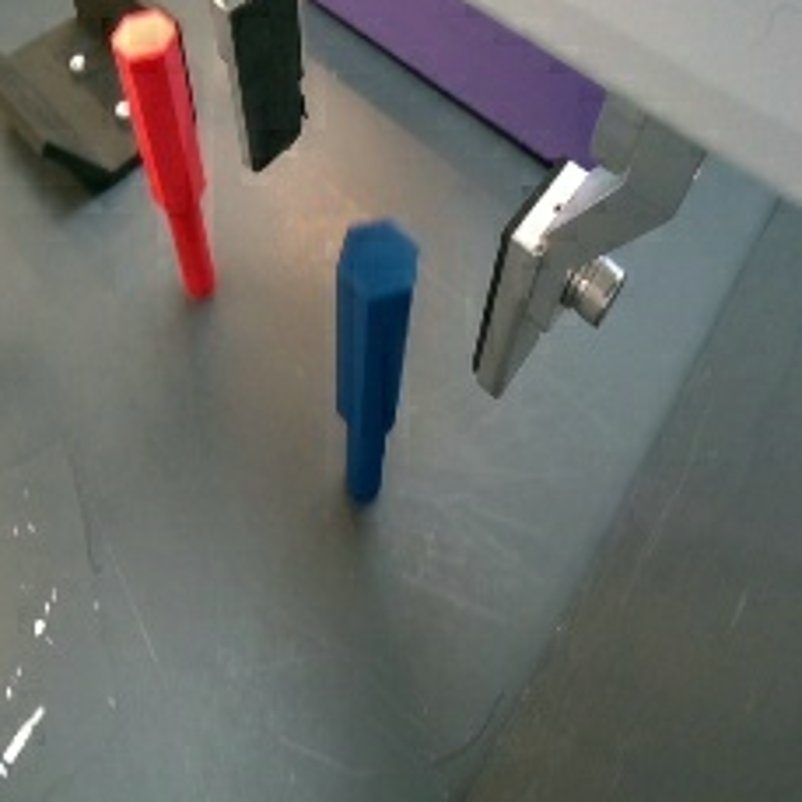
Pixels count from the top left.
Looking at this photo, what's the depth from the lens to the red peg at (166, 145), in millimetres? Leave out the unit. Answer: 206
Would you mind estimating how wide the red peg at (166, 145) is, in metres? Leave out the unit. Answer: 0.020
